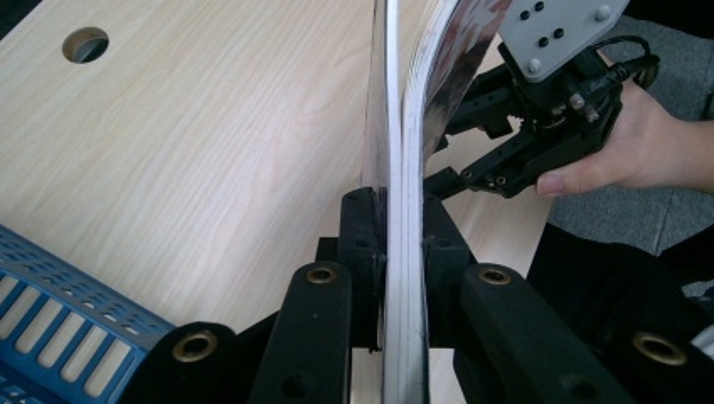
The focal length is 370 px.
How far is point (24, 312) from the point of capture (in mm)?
311

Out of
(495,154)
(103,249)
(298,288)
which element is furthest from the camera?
(103,249)

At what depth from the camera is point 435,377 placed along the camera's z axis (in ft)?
0.982

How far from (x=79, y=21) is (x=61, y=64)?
6.0 centimetres

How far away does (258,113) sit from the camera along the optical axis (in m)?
0.376

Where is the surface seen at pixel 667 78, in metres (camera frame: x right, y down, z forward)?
(0.986, -0.394, 1.150)

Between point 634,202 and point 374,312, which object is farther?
point 634,202

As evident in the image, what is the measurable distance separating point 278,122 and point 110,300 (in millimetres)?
215

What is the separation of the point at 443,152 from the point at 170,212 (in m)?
0.268

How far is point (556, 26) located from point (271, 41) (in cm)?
31.0

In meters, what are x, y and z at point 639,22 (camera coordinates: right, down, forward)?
(0.950, -0.605, 1.220)

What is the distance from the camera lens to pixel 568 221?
3.658 ft

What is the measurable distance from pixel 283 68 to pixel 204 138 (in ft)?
0.371

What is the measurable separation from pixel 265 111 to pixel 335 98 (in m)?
0.074

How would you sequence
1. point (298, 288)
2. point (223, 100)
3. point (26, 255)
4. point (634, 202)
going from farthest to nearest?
point (634, 202) → point (223, 100) → point (26, 255) → point (298, 288)

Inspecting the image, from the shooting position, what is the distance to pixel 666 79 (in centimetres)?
114.9

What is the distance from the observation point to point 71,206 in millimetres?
341

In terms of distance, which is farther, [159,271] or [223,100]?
[223,100]

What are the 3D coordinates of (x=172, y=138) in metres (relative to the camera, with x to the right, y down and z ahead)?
(-0.185, -0.064, 0.365)

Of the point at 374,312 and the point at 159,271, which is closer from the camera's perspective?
the point at 374,312

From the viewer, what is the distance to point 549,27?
184 millimetres

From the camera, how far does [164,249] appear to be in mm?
329

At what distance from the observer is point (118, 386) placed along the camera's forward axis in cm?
29.3
